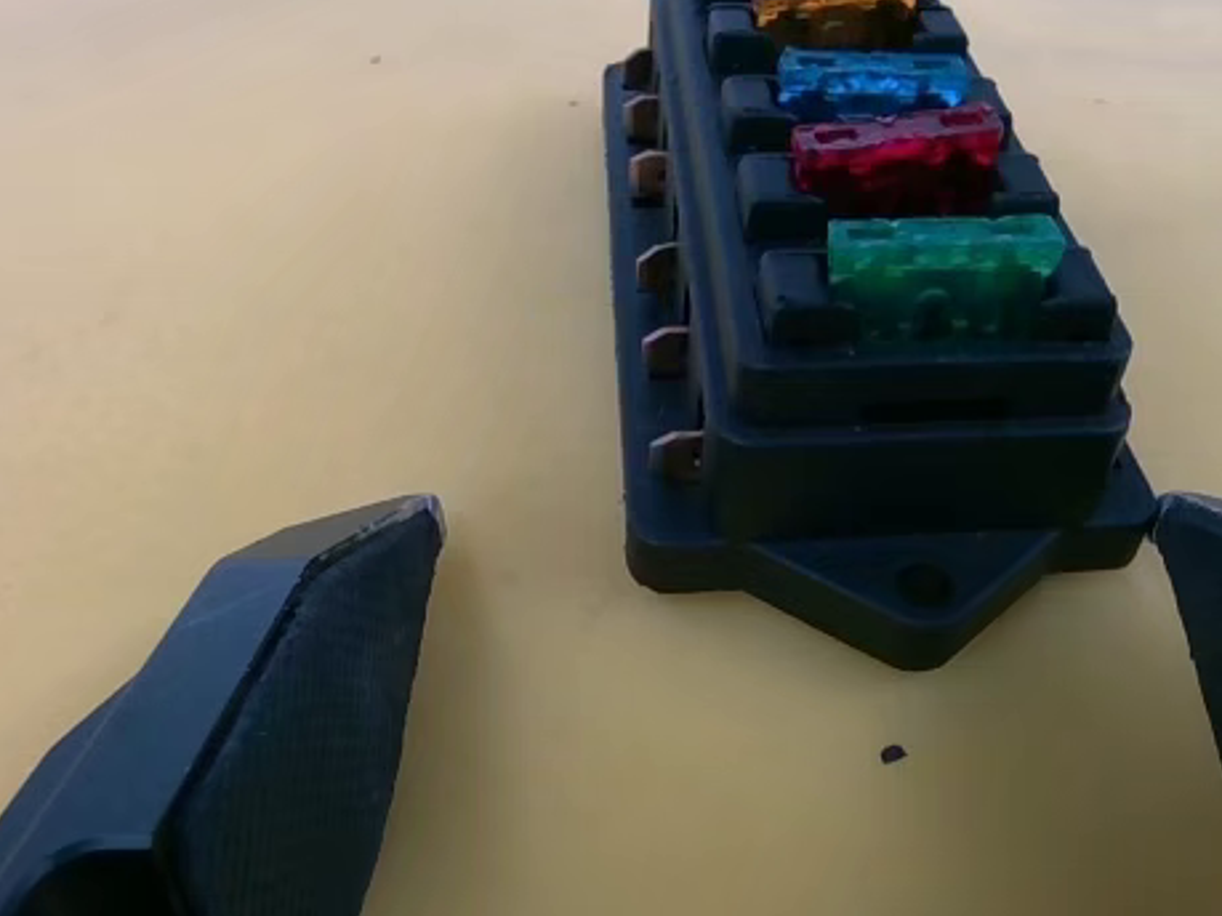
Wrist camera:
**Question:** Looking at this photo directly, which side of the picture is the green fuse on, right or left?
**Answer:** Right.

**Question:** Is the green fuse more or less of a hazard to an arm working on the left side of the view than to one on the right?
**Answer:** Less.

